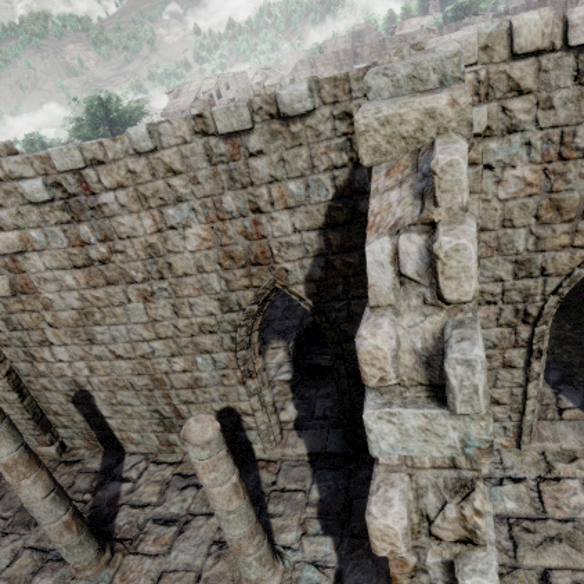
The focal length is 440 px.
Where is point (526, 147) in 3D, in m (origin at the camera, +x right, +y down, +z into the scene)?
(3.08, -1.87, 5.83)

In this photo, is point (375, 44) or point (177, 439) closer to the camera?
point (177, 439)

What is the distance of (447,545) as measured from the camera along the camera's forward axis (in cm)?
252

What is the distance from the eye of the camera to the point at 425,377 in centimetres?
261

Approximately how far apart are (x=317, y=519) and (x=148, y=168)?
6.74m

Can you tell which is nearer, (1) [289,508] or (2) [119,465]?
(1) [289,508]

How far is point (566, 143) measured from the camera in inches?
224

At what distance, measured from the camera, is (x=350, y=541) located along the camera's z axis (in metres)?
7.26

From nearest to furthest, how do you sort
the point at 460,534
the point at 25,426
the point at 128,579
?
the point at 460,534, the point at 128,579, the point at 25,426

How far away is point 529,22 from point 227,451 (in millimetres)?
6411

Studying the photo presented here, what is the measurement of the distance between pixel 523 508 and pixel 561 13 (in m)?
50.5

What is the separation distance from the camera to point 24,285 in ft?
29.8

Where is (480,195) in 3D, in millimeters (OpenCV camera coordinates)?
(2558, -1274, 5989)

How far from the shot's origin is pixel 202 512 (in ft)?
28.4

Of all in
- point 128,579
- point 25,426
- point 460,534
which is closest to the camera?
point 460,534

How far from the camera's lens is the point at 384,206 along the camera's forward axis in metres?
2.94

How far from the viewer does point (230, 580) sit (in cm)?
713

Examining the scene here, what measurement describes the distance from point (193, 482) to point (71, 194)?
6.23 meters

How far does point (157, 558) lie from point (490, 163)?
28.4 ft

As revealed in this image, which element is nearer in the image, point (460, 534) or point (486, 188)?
point (460, 534)

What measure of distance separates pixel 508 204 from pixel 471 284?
4.39m

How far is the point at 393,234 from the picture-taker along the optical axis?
2742mm

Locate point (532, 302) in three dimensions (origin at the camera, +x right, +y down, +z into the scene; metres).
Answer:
(3.72, 0.18, 6.67)
